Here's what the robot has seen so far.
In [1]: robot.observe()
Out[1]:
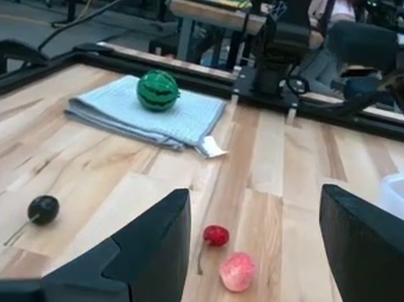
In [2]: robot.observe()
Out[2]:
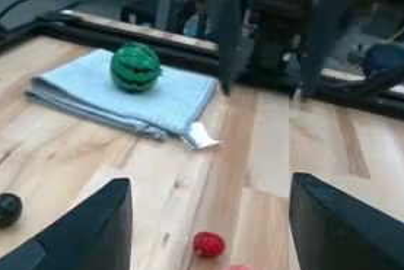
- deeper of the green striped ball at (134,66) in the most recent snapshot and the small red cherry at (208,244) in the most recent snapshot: the green striped ball
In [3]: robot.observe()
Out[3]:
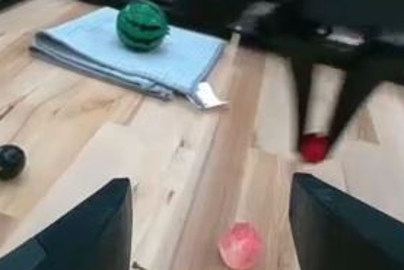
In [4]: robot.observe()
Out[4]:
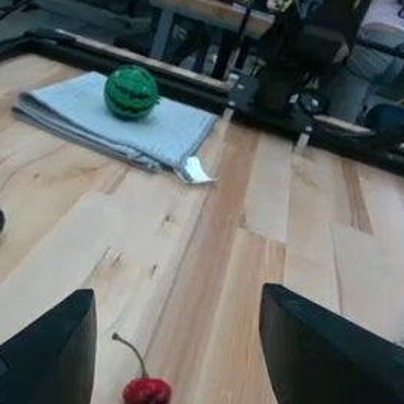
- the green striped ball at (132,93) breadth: 2 inches
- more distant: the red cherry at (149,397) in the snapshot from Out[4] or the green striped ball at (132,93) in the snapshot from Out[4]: the green striped ball
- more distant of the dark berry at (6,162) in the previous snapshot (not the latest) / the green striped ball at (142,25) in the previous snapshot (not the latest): the green striped ball
